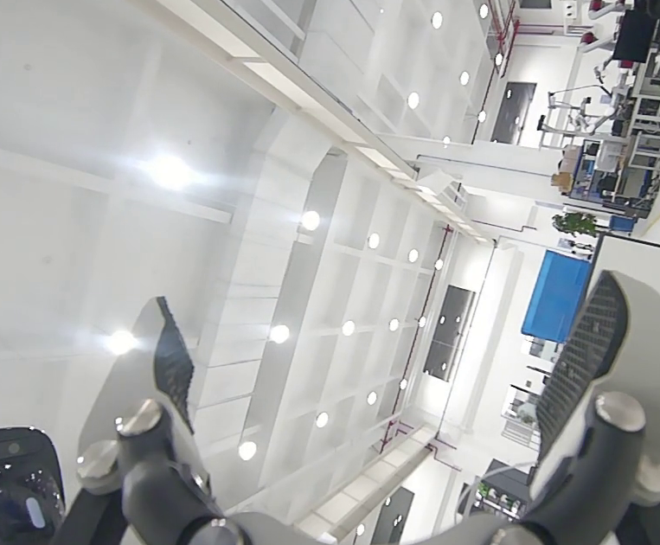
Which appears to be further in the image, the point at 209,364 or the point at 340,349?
the point at 340,349

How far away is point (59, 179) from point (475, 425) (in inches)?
259.49

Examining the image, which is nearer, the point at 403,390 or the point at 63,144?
the point at 63,144

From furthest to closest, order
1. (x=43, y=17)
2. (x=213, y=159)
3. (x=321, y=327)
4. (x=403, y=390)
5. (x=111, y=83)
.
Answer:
(x=403, y=390) → (x=321, y=327) → (x=213, y=159) → (x=111, y=83) → (x=43, y=17)

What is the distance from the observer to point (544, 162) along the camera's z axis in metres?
5.829

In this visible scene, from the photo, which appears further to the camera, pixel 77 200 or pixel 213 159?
pixel 213 159

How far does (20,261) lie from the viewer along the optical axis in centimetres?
375.6

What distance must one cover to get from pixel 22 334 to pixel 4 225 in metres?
1.050

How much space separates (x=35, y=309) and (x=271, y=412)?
9.903 feet

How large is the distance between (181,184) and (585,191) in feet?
18.057

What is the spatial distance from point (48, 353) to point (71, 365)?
12.09 inches

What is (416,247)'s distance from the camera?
287.64 inches

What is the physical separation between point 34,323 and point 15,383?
62.7 cm

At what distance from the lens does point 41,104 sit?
137.69 inches

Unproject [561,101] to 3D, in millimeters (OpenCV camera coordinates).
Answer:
(3811, -2801, 6441)

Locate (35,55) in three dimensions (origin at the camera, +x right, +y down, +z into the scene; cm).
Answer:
(-242.1, -178.4, 335.7)

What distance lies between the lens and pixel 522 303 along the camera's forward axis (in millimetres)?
6482

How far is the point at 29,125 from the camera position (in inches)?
137.40

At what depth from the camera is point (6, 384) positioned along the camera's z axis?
392.3 centimetres

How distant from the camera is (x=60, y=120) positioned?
363.2cm

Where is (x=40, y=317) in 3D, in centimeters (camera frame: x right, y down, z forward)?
(-277.1, 43.1, 399.9)

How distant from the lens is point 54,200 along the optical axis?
12.507 ft

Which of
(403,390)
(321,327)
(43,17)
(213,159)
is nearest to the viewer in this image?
(43,17)
